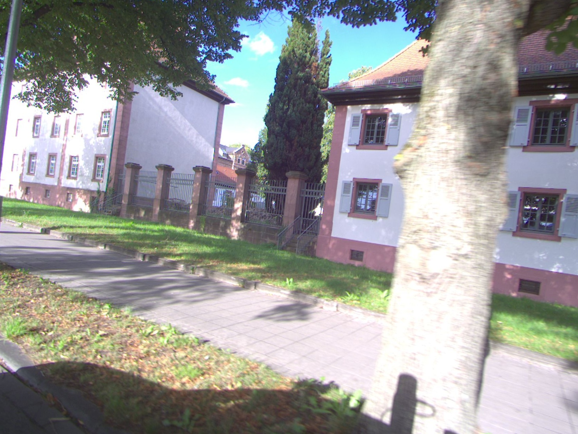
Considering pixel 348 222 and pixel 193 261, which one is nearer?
pixel 193 261

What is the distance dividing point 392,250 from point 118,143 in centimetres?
2134

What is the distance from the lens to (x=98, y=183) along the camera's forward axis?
2739 cm

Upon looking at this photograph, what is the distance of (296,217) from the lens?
17341 millimetres

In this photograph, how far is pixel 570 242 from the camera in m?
11.2

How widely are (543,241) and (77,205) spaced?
30.5 meters

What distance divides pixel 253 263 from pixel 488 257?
813 centimetres

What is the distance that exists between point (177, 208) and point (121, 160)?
18.2 ft

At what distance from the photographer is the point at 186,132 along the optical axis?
31.0 m

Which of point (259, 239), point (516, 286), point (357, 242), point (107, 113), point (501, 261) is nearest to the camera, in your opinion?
point (501, 261)

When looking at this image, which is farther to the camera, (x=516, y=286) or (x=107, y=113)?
(x=107, y=113)

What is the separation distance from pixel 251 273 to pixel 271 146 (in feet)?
38.1

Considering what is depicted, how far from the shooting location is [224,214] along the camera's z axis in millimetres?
23393

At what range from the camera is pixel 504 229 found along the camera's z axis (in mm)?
1787

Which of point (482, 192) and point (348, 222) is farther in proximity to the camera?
point (348, 222)

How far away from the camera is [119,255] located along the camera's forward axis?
30.3ft

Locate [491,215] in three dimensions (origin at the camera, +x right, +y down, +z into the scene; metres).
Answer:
(1.04, -0.01, 1.78)

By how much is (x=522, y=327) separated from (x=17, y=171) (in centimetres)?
4263

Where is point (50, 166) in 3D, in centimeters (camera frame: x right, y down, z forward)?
(-2075, -424, 3225)

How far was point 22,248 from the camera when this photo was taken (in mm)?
8489

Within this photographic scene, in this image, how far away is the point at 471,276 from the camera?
1705 millimetres

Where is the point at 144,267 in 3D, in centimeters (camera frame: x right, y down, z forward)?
(-320, 108, 805)

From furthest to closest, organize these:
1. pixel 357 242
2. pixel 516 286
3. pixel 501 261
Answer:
pixel 357 242
pixel 516 286
pixel 501 261
